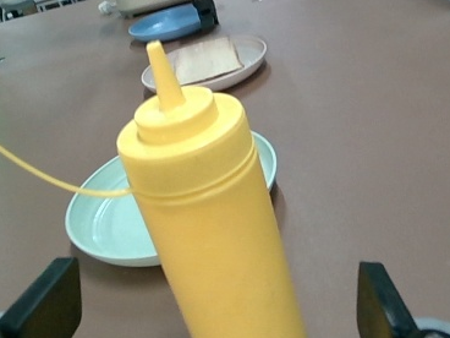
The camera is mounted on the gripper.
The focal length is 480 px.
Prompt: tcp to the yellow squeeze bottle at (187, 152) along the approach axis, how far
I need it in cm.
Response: 3.2 cm

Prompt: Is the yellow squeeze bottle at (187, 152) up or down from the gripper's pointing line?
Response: up

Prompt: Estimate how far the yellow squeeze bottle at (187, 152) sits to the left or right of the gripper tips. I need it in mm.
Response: left 16 mm

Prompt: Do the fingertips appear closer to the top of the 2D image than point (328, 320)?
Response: yes

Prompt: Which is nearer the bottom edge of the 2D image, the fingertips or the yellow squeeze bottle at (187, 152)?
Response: the fingertips

